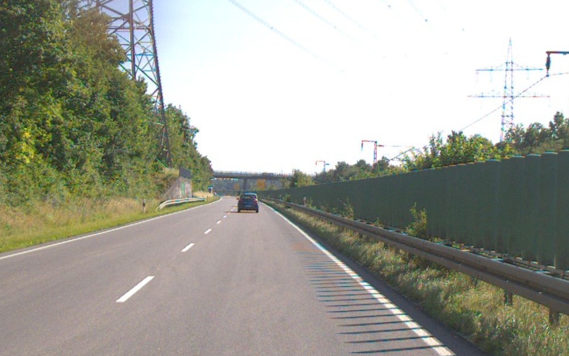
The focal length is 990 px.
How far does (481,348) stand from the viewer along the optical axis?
33.5 feet

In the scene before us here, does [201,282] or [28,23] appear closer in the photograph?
[201,282]

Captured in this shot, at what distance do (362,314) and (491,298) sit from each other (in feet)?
5.68

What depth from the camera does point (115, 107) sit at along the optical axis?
57.3m

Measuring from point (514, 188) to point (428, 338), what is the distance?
8.49 feet

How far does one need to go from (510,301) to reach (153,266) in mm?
9933

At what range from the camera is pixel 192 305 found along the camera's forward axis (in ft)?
44.9

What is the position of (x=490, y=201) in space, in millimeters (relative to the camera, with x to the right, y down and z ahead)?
(2847, 310, 13629)

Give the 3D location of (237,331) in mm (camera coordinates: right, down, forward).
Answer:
(-525, 1642, 11055)

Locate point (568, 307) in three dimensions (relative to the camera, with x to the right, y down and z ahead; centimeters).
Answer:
(262, 114, 910)

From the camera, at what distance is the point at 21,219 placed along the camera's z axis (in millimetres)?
38271

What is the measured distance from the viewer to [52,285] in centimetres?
1621

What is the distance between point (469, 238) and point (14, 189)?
2942 centimetres

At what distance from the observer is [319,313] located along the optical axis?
510 inches

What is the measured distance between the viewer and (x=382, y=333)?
36.1ft

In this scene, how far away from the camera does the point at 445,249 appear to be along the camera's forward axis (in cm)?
1512

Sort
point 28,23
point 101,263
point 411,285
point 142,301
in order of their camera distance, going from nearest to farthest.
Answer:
point 142,301 → point 411,285 → point 101,263 → point 28,23

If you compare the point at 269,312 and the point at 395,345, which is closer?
the point at 395,345

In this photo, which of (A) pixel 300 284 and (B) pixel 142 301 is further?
(A) pixel 300 284

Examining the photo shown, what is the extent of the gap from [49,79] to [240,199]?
3797cm

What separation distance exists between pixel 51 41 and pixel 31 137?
19.6ft

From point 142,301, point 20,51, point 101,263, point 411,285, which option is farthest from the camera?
point 20,51

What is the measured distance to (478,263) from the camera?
13133mm
